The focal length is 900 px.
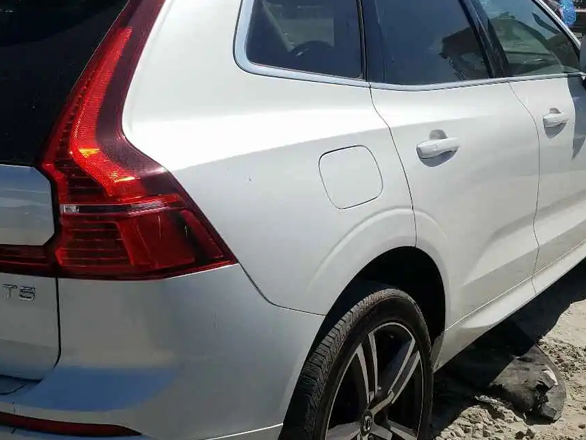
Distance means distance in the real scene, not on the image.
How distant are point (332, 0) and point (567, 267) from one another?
6.60 ft

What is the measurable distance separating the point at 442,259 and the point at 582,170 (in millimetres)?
1531

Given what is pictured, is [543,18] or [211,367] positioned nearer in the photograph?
[211,367]

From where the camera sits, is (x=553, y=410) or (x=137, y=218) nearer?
(x=137, y=218)

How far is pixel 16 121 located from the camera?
6.62 ft

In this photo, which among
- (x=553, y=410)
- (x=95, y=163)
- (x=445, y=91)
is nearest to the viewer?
(x=95, y=163)

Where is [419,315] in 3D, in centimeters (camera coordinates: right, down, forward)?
(39, 30, 284)

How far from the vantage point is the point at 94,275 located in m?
1.93

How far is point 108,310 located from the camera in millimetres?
1935

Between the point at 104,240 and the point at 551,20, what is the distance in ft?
9.90

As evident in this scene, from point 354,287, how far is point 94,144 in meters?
0.95

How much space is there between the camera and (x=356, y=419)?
8.66 feet

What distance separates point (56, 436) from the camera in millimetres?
1949

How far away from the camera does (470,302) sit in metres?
3.26

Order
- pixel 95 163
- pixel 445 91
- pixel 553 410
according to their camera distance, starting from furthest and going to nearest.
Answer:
1. pixel 553 410
2. pixel 445 91
3. pixel 95 163

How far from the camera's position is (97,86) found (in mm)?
2040

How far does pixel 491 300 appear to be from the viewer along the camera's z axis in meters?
3.45

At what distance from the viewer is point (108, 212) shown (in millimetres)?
1912

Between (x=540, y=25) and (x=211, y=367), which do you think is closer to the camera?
(x=211, y=367)

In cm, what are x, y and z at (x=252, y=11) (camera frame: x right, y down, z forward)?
(-11, -57, 247)

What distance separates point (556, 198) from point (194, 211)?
91.9 inches

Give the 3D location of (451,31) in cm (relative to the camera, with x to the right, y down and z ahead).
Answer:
(58, -69, 341)

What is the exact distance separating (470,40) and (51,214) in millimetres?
2123
